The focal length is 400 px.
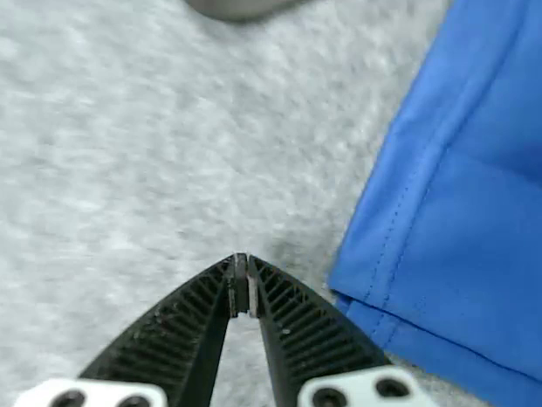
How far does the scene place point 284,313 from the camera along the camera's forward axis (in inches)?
3.89

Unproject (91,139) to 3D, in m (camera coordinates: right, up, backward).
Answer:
(-0.063, 0.022, -0.138)

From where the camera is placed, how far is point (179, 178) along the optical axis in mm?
137

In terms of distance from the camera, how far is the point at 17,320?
152 millimetres

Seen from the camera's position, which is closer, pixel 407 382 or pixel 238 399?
pixel 407 382

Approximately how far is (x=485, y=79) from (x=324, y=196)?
58 mm

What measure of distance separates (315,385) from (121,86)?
11.2 cm

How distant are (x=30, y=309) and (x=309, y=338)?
0.387ft

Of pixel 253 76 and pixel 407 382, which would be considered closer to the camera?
pixel 407 382

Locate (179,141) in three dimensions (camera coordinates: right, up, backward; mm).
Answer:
(-31, 21, -135)

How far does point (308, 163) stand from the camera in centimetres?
13.2

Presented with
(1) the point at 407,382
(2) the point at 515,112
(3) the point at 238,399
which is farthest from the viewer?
(3) the point at 238,399

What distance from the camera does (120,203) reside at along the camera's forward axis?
0.461 ft

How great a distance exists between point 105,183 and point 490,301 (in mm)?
135

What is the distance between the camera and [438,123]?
120mm

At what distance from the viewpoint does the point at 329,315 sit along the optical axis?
0.095 metres

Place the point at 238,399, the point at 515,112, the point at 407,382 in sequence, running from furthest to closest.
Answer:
the point at 238,399
the point at 515,112
the point at 407,382

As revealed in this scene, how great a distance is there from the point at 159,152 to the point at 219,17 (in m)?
0.048

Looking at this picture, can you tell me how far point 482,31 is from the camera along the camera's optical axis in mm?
116

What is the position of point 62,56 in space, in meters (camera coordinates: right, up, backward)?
(-0.071, 0.050, -0.134)

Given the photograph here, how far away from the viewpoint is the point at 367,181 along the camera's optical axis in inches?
5.16

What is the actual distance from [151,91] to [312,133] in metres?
0.056

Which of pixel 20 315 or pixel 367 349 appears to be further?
pixel 20 315
